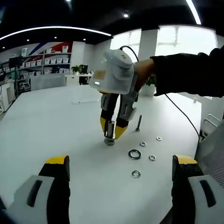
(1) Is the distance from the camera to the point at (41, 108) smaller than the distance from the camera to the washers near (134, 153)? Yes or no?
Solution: no
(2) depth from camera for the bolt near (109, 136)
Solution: 25.3 centimeters
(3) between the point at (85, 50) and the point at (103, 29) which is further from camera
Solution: the point at (85, 50)
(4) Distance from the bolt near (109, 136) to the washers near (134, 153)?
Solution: 8.0 centimeters
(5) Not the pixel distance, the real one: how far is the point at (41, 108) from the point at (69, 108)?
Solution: 15.8 centimeters
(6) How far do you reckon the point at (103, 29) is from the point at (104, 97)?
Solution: 454.0 centimeters
